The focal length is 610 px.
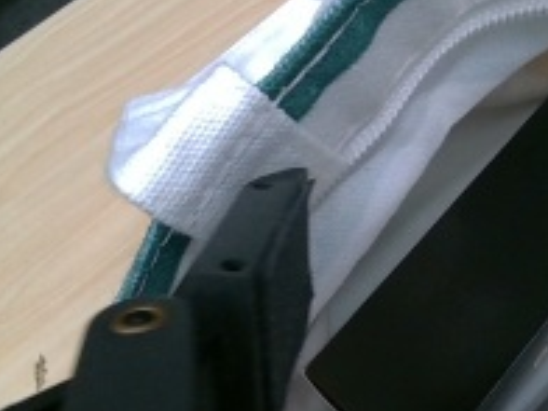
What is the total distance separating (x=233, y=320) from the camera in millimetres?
76

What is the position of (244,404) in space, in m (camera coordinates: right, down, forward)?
(-0.003, 0.026, 0.080)

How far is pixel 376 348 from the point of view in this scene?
0.585ft

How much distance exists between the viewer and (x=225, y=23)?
0.366m

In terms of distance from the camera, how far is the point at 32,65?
40.6 centimetres

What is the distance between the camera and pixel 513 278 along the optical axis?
173mm

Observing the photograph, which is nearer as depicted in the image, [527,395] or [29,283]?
[527,395]

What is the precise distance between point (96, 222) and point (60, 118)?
0.082 meters

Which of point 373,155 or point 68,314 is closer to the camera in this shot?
point 373,155

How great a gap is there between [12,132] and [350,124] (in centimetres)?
31.9

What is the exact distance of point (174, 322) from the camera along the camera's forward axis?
0.241ft

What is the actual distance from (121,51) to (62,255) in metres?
0.133

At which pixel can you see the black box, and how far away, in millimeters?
(532, 230), 177 millimeters

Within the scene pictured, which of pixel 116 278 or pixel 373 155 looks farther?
pixel 116 278

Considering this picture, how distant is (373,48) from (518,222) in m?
0.107

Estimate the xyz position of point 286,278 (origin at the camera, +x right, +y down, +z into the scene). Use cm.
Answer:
(0.2, 1.0, 8.6)

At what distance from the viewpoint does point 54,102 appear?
0.381 m

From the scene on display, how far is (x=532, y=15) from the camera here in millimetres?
104
